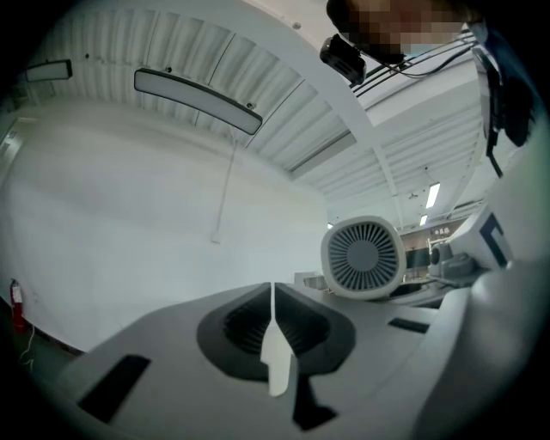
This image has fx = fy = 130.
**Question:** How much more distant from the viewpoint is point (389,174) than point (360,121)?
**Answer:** 0.71 m

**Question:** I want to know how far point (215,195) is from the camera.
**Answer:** 1.23 m

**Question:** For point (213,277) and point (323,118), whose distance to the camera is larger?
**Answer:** Point (323,118)

